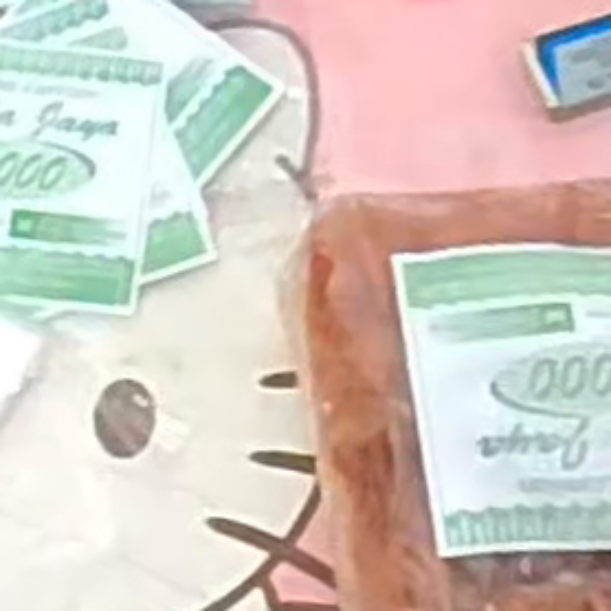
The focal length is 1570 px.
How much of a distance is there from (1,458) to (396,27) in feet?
0.65

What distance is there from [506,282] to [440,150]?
102mm

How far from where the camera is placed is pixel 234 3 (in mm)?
526

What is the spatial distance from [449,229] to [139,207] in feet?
0.35

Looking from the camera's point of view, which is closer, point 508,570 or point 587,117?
point 508,570

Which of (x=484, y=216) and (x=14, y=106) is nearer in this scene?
(x=484, y=216)

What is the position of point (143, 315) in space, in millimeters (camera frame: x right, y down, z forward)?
(-50, 3, 491)

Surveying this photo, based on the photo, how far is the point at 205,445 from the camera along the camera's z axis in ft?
1.56

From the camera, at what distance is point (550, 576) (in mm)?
387

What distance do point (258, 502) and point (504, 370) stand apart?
0.314 feet

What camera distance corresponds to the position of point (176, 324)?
49.1cm

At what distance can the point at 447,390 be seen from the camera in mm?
413

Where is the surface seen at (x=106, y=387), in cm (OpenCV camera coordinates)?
(-6.1, 2.5, 47.8)

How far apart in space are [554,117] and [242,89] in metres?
0.10

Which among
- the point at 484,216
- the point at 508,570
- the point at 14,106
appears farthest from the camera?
the point at 14,106

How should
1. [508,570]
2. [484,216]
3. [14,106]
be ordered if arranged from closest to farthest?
[508,570] < [484,216] < [14,106]

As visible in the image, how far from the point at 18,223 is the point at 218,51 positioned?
88mm

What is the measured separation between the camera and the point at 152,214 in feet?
1.63

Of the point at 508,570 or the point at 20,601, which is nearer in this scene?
the point at 508,570

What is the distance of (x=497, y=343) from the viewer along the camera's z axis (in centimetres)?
41.9

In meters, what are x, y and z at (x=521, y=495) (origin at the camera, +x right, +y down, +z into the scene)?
(0.053, 0.046, 0.398)

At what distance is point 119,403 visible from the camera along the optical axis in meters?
0.48

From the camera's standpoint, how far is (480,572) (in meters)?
0.39
